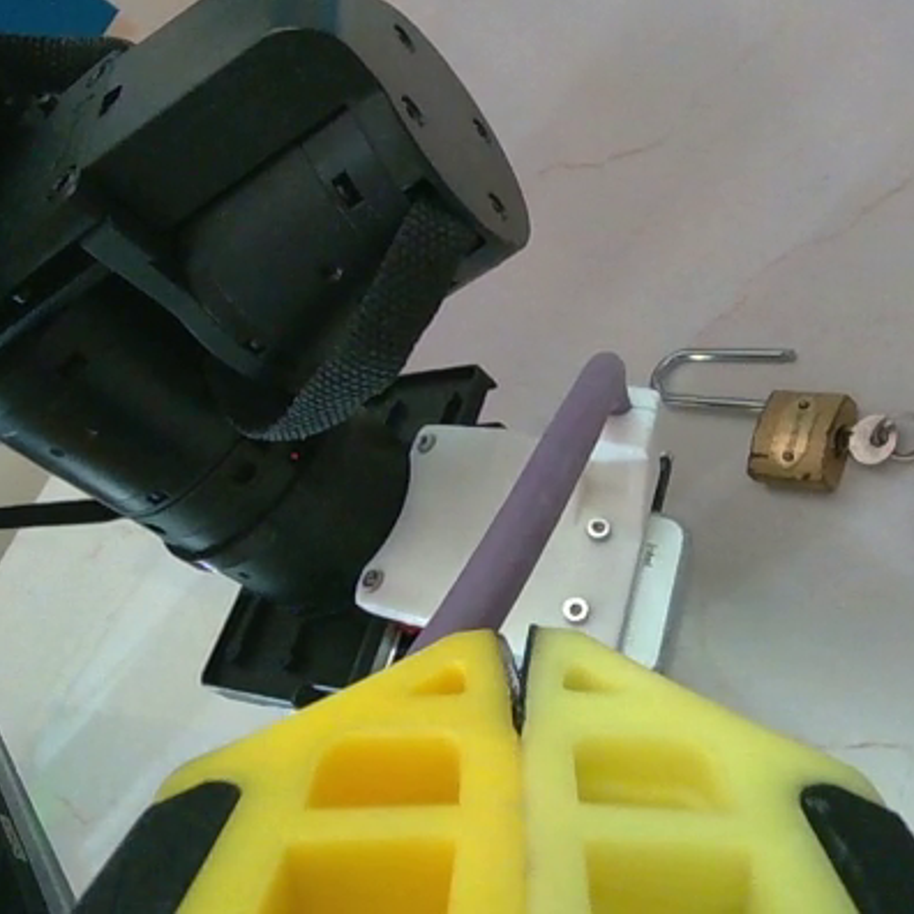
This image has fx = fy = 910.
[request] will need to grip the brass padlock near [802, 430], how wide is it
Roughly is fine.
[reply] 3 centimeters
